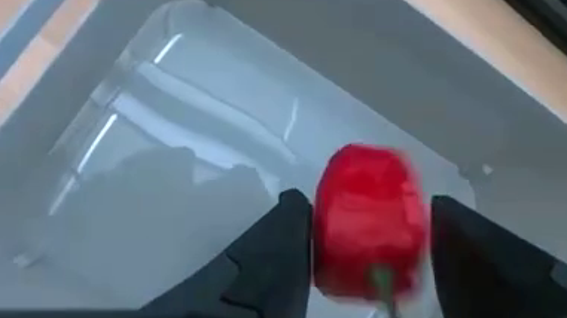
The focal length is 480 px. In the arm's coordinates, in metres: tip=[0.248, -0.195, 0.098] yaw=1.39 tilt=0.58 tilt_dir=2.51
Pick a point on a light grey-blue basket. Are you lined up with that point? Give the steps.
Light grey-blue basket: pixel (31, 141)
Where the gripper would land: (377, 211)
Offset right in the picture ~ -0.094 m
Offset up in the picture ~ 0.021 m
Picture right, in the arm's axes = (cos(yaw), sin(yaw)) = (cos(1.39), sin(1.39)) = (0.180, 0.984)
Picture up, in the arm's axes = (-sin(yaw), cos(yaw)) = (-0.984, 0.180)
Move = offset right * picture right + offset up * picture up = -0.094 * (0.180, 0.984) + 0.021 * (-0.984, 0.180) = (-0.038, -0.089) m
Target = tip + move = (0.248, -0.195) + (-0.038, -0.089) = (0.210, -0.284) m
Distance to move = sqrt((-0.038)**2 + (-0.089)**2) = 0.097 m
Lined up (within 0.02 m)? 0.097 >= 0.02, so no
